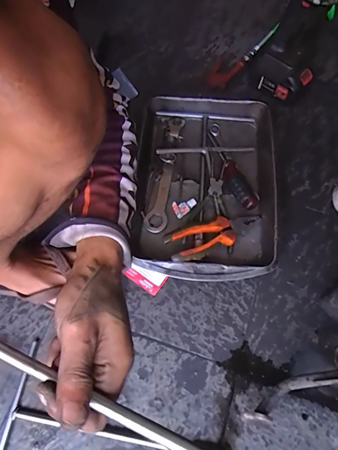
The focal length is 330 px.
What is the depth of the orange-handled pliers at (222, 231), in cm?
54.5
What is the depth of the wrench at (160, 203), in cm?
61.0
